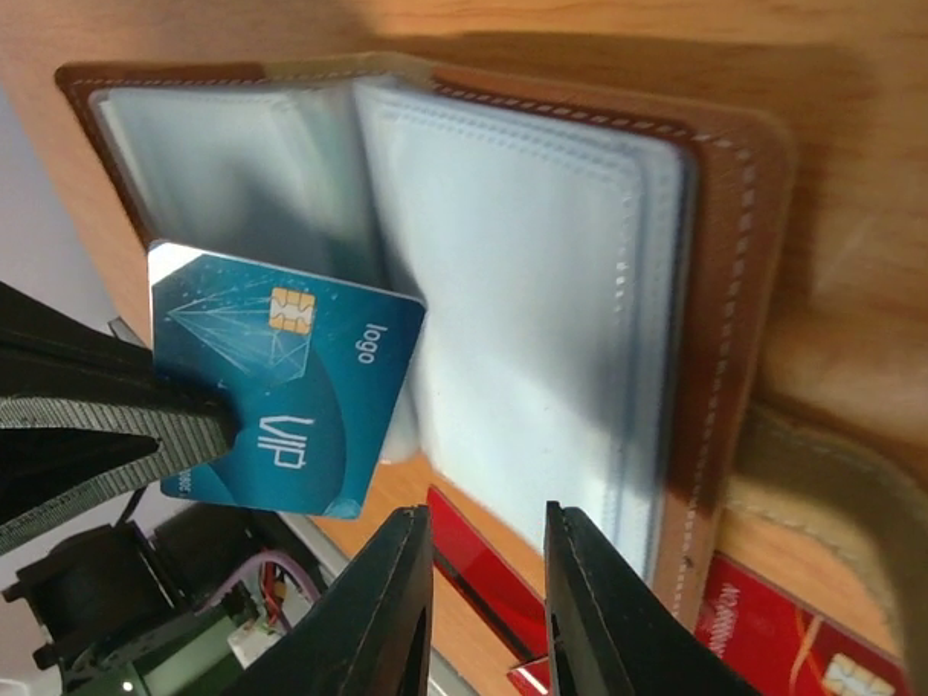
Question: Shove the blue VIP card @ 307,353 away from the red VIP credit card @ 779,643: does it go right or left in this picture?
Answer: left

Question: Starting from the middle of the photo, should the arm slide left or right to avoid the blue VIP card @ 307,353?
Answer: right

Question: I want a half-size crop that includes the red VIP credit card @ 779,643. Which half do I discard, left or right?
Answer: left

